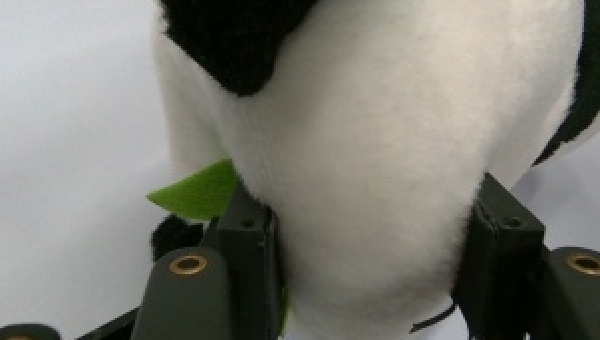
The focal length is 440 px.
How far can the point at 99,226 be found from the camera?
0.518 ft

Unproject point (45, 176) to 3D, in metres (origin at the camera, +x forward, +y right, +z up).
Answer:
(0.163, -0.093, -0.002)

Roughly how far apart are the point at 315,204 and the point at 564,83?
0.07 metres

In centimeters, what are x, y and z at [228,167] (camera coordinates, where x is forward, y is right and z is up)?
(10.0, -1.6, 0.0)

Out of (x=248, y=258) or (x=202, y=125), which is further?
(x=202, y=125)

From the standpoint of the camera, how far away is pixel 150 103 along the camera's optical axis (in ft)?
0.65

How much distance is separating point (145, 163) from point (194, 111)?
0.08m

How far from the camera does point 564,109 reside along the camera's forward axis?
0.11 meters

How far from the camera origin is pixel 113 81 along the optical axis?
198mm

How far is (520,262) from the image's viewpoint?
2.82 inches

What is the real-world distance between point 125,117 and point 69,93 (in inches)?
0.99

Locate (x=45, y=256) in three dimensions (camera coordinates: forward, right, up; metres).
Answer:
(0.147, -0.083, -0.028)

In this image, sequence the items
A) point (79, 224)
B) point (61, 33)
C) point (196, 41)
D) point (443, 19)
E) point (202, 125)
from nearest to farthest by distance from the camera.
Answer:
1. point (196, 41)
2. point (443, 19)
3. point (202, 125)
4. point (79, 224)
5. point (61, 33)

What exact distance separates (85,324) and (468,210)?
121 mm

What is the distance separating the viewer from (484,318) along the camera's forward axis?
75 mm

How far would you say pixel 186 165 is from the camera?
0.432ft

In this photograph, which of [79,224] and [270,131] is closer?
[270,131]

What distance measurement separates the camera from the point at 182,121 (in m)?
0.12

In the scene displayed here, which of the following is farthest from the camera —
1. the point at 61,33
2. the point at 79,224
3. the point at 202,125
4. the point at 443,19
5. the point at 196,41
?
the point at 61,33

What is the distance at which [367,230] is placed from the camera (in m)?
0.08

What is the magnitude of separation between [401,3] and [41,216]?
0.456 ft

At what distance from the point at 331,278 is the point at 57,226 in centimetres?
11.3

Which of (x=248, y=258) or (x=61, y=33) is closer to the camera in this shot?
(x=248, y=258)
